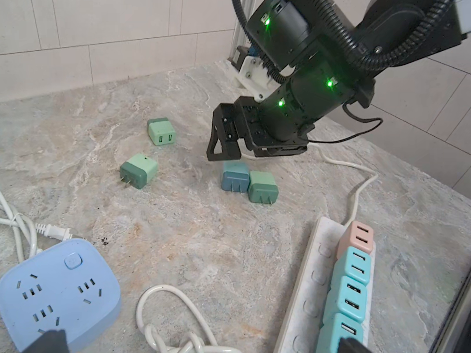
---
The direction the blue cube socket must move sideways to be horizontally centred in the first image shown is left.
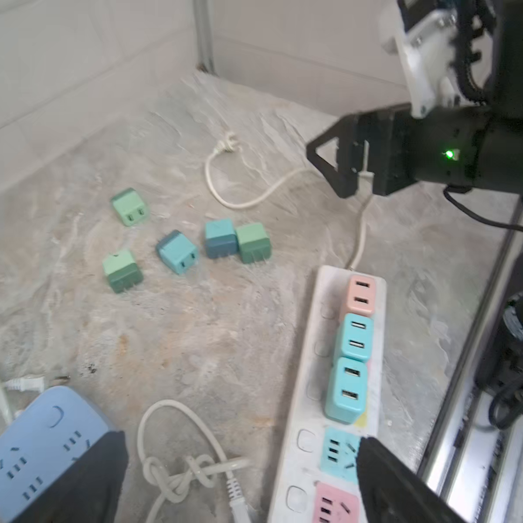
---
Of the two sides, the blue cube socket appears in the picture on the left.
